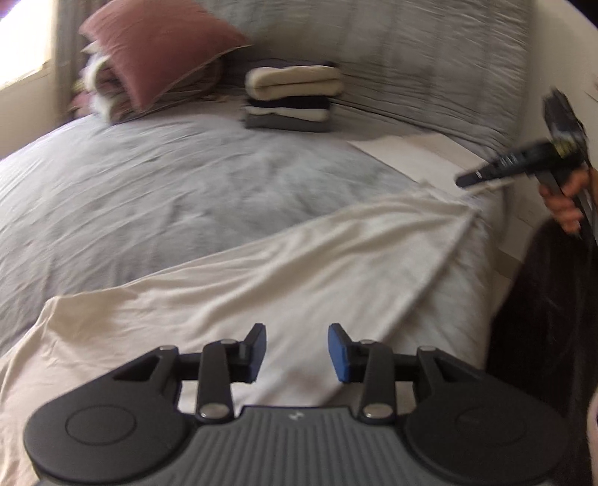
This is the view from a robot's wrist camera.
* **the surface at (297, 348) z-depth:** 18.0 centimetres.
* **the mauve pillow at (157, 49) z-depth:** 56.8 centimetres.
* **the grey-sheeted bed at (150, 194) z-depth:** 33.9 centimetres.
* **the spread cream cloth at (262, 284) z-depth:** 22.1 centimetres.
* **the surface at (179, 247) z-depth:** 25.3 centimetres.
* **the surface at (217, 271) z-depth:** 23.0 centimetres.
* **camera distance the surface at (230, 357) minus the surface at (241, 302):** -10.4 centimetres.
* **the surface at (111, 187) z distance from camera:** 35.9 centimetres.
